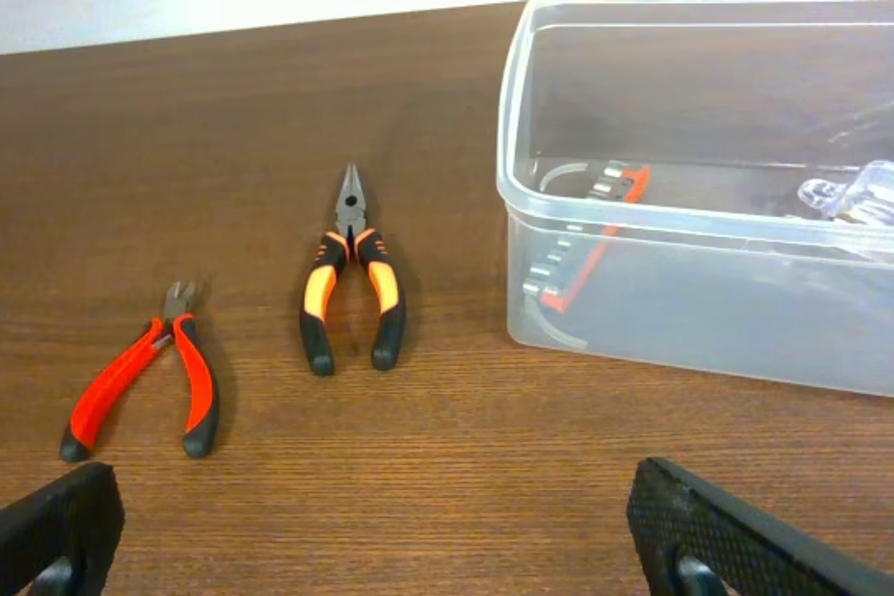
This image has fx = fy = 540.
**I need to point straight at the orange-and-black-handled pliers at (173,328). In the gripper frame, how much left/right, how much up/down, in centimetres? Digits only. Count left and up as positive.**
10.9, -6.8

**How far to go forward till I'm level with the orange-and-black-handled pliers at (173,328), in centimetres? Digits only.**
17.9

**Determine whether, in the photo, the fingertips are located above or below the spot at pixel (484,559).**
Above.

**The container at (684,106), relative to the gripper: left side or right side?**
right

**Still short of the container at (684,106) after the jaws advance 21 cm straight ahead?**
Yes.

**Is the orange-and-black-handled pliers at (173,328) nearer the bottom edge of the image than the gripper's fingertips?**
No.

